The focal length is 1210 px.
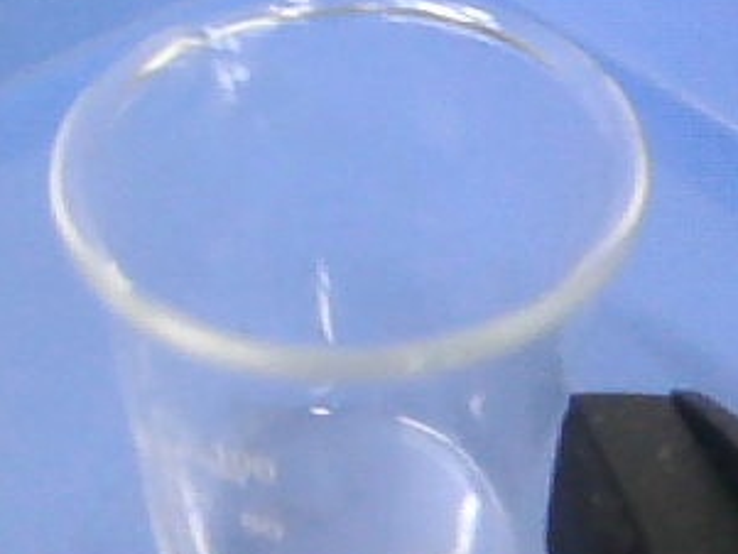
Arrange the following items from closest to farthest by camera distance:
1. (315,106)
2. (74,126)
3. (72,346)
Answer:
1. (74,126)
2. (315,106)
3. (72,346)

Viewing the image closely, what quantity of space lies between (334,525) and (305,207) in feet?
0.152

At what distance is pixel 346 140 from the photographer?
16.9cm

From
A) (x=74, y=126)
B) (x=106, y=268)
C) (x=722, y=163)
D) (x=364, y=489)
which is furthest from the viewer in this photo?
(x=722, y=163)

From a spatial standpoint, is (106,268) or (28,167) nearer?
(106,268)

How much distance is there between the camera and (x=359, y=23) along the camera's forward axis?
0.155 meters

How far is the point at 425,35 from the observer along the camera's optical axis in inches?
6.03

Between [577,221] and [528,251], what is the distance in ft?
0.073

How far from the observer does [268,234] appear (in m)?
0.178

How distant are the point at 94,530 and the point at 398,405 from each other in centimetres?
6.1

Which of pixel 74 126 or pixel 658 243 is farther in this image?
pixel 658 243

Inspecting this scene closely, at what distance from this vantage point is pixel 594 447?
106mm

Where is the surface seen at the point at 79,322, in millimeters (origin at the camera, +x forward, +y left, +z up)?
(207, 50, -8)

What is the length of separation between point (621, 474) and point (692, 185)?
13.9cm

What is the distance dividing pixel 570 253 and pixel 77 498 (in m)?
0.081

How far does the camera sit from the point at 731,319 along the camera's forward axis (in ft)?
0.689

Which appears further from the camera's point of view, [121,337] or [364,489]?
[121,337]

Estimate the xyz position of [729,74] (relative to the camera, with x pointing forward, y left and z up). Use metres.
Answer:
(0.233, -0.067, 0.038)

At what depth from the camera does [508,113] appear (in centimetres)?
16.5

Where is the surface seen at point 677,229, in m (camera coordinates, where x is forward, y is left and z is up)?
(0.225, -0.055, 0.009)

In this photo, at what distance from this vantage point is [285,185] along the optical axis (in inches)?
6.73

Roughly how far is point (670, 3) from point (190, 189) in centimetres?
12.1

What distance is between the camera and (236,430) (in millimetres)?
159
